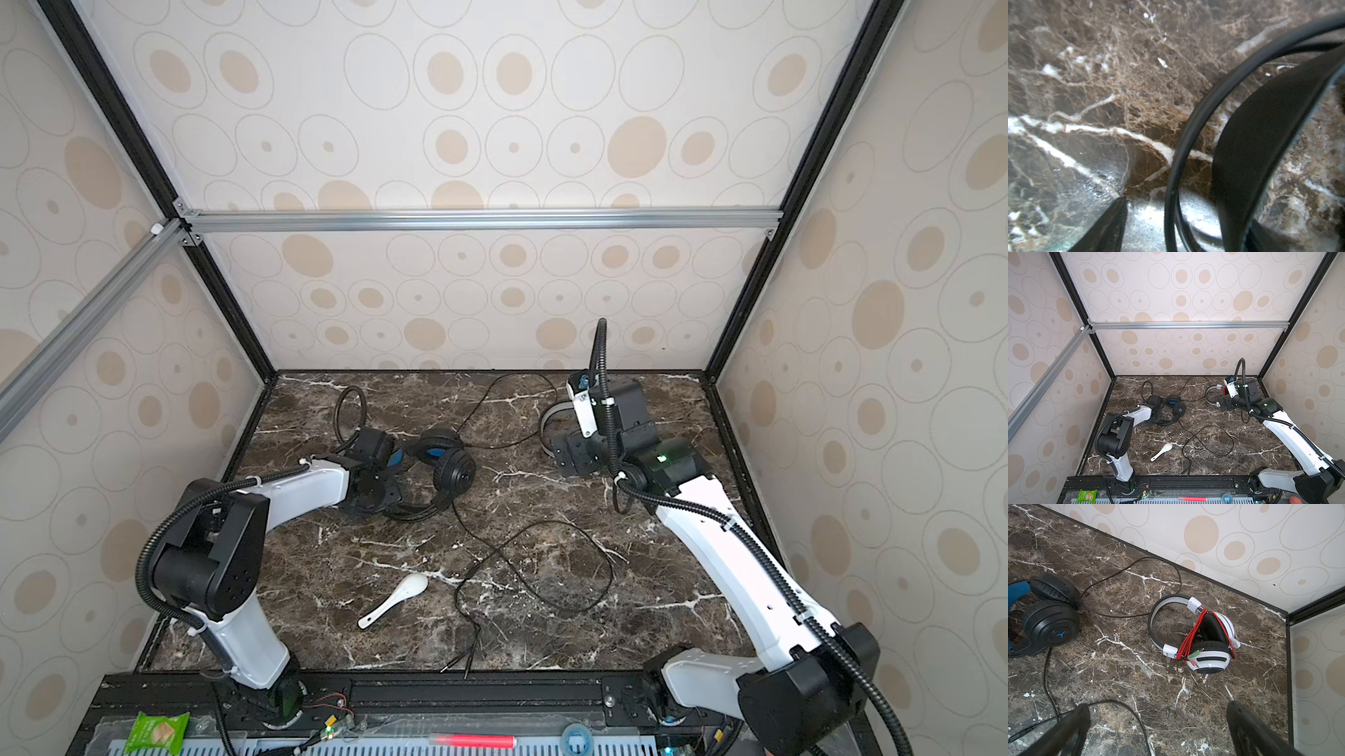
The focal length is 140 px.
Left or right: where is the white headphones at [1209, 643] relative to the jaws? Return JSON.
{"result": "right"}
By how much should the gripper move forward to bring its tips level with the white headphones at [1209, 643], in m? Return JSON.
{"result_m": 0.193}
